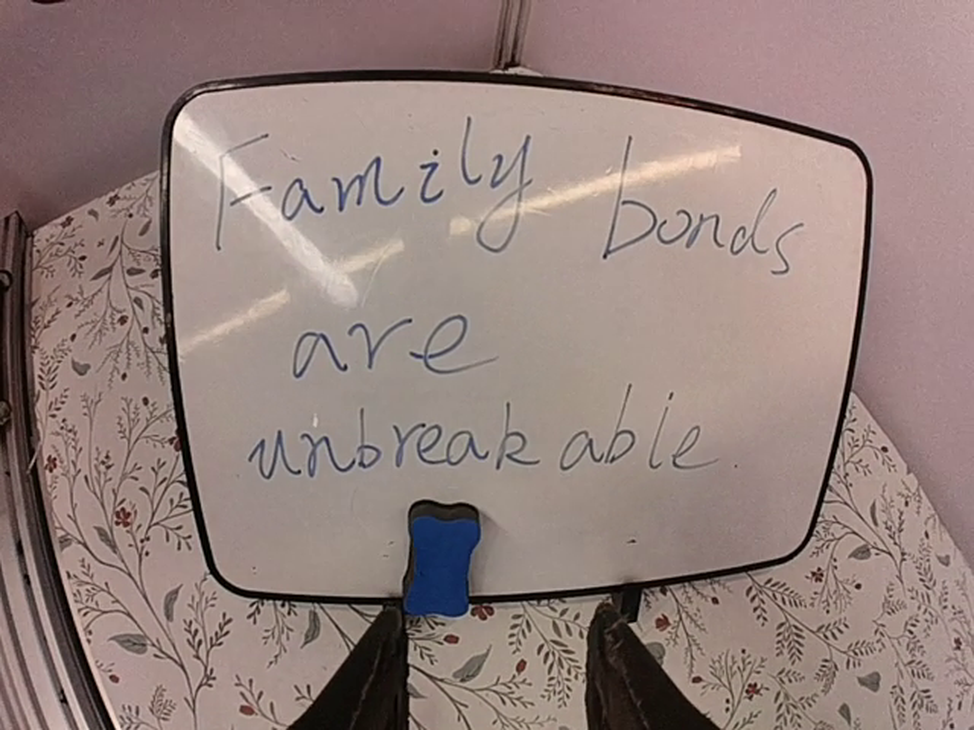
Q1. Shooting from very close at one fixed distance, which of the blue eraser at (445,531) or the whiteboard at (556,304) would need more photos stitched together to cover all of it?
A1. the whiteboard

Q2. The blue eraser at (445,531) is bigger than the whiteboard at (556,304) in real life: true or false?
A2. false

